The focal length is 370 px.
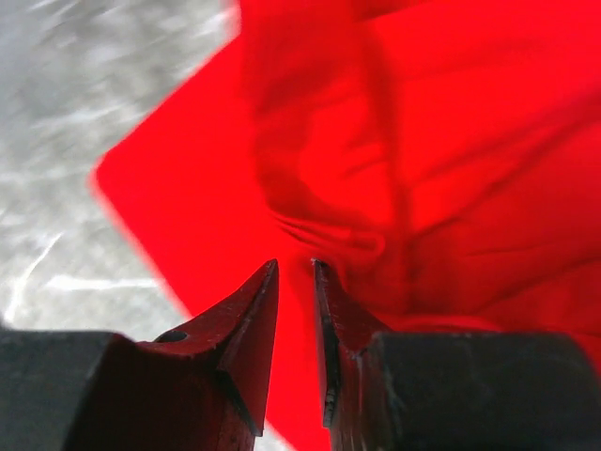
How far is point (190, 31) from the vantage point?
0.159m

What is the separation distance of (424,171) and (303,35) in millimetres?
64

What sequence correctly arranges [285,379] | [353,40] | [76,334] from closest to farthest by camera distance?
1. [76,334]
2. [353,40]
3. [285,379]

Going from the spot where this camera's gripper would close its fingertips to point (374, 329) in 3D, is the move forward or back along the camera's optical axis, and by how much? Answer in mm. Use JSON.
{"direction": "back", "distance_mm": 69}

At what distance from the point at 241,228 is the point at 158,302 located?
0.372 ft

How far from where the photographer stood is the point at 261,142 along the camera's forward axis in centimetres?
14.1

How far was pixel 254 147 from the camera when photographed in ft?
0.467

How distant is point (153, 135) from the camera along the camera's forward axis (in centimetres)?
15.1

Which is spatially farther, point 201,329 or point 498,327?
point 498,327

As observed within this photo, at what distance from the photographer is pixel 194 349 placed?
0.061 metres

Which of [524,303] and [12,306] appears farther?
[12,306]

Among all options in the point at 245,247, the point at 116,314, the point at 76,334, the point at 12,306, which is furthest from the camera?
the point at 12,306

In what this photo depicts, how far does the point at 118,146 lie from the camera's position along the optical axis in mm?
157

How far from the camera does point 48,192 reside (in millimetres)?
233

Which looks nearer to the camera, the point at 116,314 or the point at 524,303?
the point at 524,303

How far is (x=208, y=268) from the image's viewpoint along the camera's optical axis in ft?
0.576

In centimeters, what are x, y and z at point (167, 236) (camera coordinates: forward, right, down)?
(17.2, -6.5, 0.6)

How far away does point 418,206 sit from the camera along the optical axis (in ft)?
0.459

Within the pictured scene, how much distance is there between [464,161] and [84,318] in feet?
0.932

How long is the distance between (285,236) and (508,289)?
0.299 feet

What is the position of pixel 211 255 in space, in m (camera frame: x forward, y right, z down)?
(0.171, -0.045, 0.015)

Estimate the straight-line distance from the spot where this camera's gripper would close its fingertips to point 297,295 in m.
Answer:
0.020

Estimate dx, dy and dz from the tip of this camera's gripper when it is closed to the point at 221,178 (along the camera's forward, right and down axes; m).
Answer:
(0.003, -0.031, -0.037)

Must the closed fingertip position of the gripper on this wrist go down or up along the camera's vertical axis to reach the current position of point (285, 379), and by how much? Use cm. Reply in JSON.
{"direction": "down", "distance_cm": 6.1}

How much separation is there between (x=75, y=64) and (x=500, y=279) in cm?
22.4

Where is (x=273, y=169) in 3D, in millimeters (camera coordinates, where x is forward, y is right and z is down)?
(144, -13, -21)

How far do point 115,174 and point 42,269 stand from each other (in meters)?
0.164
